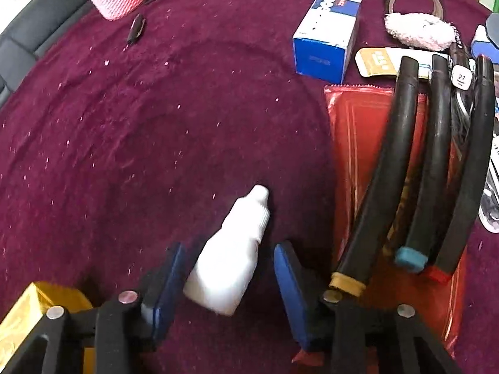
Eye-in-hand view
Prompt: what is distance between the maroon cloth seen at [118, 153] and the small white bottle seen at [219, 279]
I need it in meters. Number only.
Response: 0.13

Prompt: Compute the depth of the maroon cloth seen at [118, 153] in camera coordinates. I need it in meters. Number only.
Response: 0.18

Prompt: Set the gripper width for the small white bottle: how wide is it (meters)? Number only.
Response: 0.02

